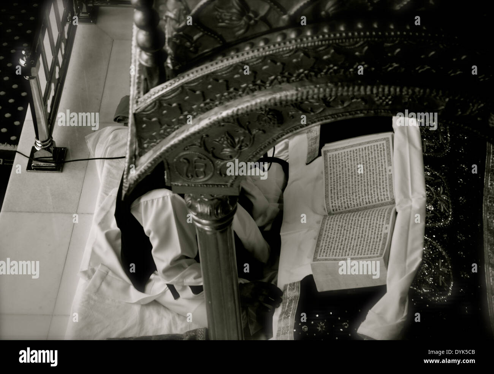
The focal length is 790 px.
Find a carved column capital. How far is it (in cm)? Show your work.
Location: (211, 210)
Opposite edges: (187, 207), (235, 213)
Size in the image = √((235 − 187)² + (213 − 207)²) = 48 px
True size ≈ 14.7 cm
Distance = focal length × true size / size in the image = 790 × 14.7 / 48 = 241.9 cm
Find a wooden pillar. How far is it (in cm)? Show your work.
Location: (218, 263)
Opposite edges: (209, 195), (227, 339)
Size in the image = √((227 − 209)² + (339 − 195)²) = 145 px
True size ≈ 46.6 cm
Distance = focal length × true size / size in the image = 790 × 46.6 / 145 = 253.9 cm
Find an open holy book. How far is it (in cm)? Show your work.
Location: (357, 214)
Opposite edges: (346, 288), (365, 136)
Size in the image = √((365 − 346)² + (288 − 136)²) = 153 px
True size ≈ 61.6 cm
Distance = focal length × true size / size in the image = 790 × 61.6 / 153 = 318.1 cm
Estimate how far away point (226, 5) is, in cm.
199.1
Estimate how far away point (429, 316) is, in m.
2.945
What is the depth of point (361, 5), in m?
1.987
